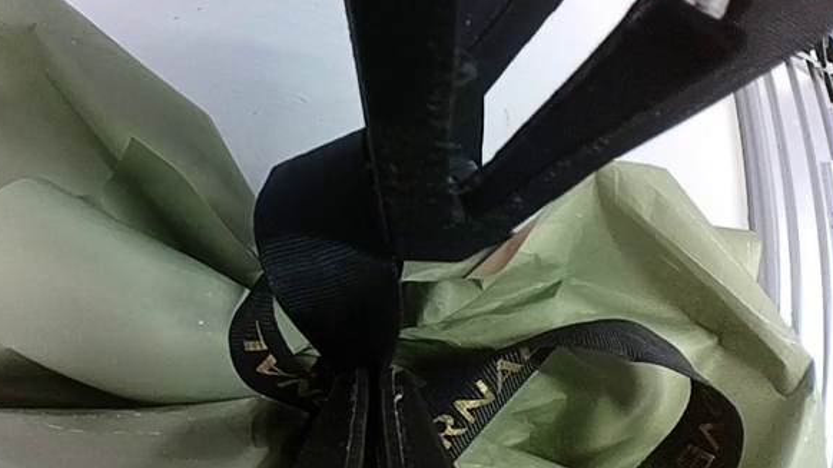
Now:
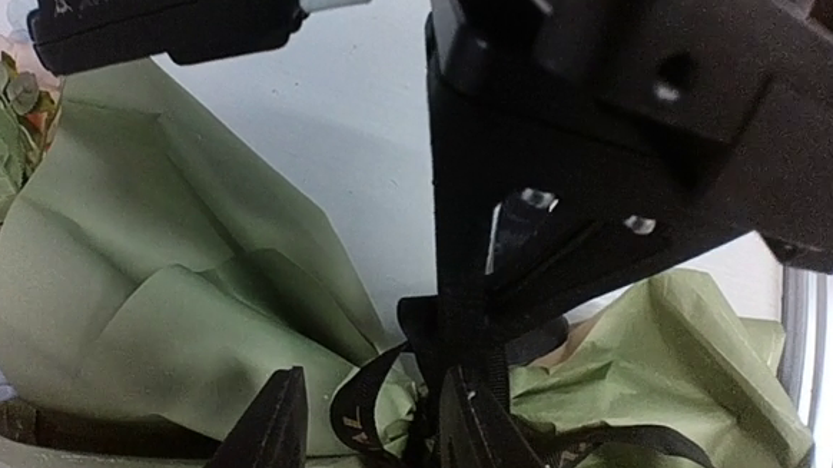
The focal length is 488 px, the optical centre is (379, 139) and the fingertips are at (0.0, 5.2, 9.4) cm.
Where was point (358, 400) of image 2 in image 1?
[257, 315]
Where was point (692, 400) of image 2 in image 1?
[662, 319]
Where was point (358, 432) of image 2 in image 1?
[264, 357]
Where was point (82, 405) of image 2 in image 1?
out of view
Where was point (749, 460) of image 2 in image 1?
[739, 385]
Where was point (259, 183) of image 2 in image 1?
[136, 86]
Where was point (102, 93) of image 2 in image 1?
out of view
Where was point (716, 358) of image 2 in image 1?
[687, 266]
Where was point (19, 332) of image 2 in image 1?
out of view
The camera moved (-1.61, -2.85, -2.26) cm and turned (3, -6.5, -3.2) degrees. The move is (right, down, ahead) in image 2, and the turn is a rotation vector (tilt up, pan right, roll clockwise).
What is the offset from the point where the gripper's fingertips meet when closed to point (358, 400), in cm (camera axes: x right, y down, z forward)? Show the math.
In image 1: (257, 315)
Lens distortion: too large to triangulate
Depth ≈ 12.3 cm
Right of the camera ≈ -0.6 cm
Down from the camera ≈ 7.3 cm
From the fingertips = (right, down, depth) - fingertips = (-0.6, 7.3, 12.3) - (0.0, 5.2, 9.4) = (-0.6, 2.1, 2.9) cm
Is that point where the fingertips would close? no
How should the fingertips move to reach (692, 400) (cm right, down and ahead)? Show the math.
In image 1: (662, 319)
Lens distortion: too large to triangulate
Depth ≈ 13.9 cm
Right of the camera ≈ 11.7 cm
Down from the camera ≈ 9.7 cm
From the fingertips = (right, down, depth) - fingertips = (11.7, 9.7, 13.9) - (0.0, 5.2, 9.4) = (11.7, 4.5, 4.5) cm
Is that point where the fingertips would close? no
